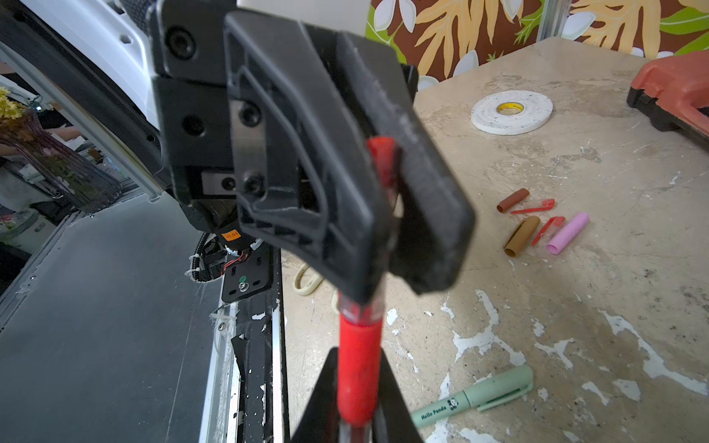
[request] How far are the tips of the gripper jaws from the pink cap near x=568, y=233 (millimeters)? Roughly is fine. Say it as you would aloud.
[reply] Two hundred eighty-nine millimetres.
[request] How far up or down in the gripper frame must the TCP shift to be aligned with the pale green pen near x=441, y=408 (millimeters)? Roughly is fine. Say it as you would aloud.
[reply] Down by one hundred thirty-six millimetres.
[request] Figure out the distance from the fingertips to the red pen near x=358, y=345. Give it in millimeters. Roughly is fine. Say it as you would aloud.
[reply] Forty-six millimetres.
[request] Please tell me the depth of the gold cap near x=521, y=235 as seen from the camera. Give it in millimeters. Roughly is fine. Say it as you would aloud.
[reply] Two hundred eighty-three millimetres.
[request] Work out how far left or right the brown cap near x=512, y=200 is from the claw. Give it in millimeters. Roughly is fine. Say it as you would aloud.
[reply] Right by two hundred six millimetres.
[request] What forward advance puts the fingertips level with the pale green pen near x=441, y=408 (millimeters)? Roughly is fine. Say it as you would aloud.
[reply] Fifty-six millimetres.
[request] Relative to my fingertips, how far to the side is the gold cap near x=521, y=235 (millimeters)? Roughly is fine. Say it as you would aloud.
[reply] Right by one hundred ninety-three millimetres.
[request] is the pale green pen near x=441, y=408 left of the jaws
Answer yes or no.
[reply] No.
